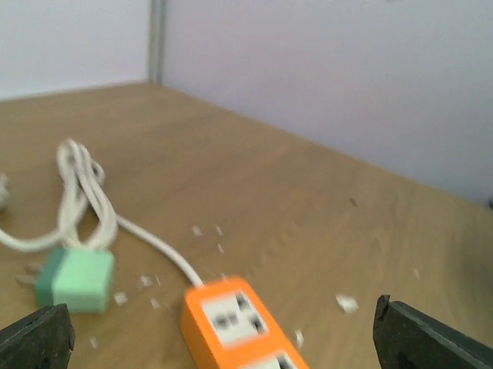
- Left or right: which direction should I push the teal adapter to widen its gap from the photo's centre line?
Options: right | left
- left
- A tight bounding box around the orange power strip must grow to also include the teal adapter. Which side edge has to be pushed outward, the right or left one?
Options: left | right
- left
